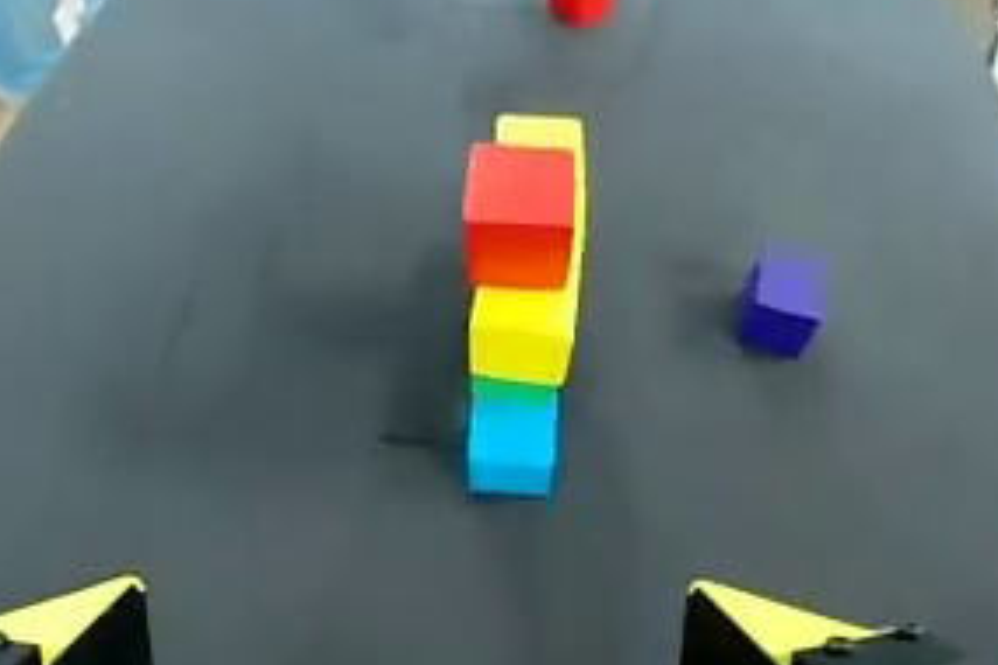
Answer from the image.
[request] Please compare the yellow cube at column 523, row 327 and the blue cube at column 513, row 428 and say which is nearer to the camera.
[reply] yellow cube
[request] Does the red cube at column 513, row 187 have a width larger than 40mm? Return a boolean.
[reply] False
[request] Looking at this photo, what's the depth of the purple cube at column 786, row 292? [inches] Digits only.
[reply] 10.9
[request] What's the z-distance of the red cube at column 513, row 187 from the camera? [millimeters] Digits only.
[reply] 197
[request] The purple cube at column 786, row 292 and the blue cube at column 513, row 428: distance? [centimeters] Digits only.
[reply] 13.1
